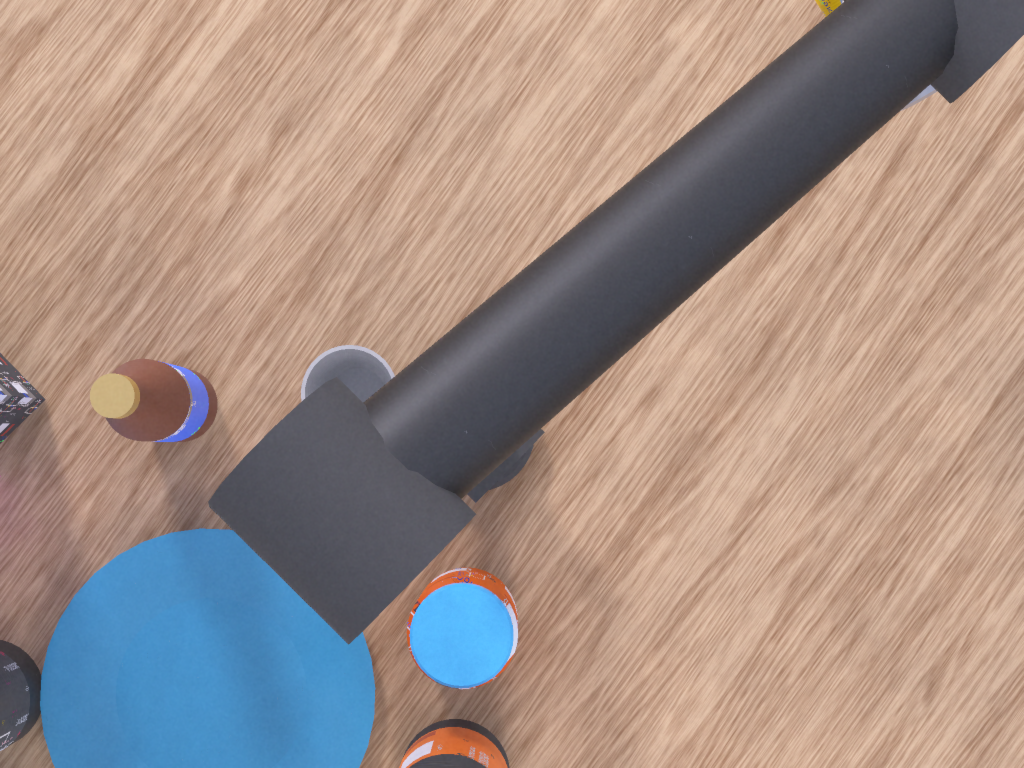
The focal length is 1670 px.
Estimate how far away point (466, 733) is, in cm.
128.0
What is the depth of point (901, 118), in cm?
136.1
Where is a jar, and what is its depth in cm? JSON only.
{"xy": [463, 628], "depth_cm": 121.5}
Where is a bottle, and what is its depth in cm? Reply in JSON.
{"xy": [155, 401], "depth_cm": 117.9}
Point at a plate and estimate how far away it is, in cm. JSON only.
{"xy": [201, 666], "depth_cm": 134.0}
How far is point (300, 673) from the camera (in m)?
1.340
